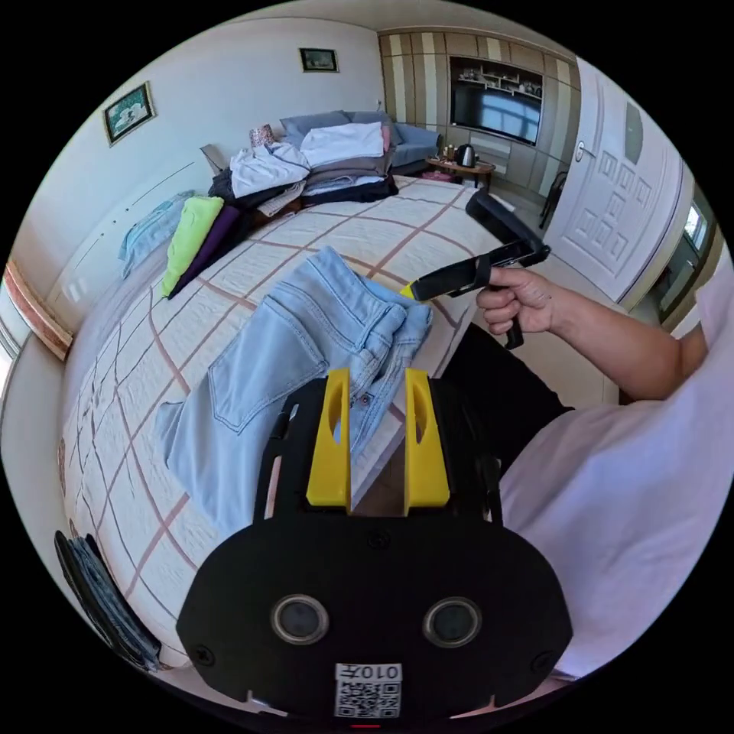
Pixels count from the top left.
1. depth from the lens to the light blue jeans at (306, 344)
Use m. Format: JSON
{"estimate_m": 0.287}
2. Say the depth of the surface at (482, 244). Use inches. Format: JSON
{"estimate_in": 19.0}
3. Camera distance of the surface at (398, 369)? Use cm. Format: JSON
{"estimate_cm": 27.8}
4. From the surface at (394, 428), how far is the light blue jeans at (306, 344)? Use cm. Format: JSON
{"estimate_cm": 19.4}
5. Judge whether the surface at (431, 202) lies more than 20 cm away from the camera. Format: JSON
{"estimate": true}
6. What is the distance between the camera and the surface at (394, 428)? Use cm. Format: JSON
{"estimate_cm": 35.1}
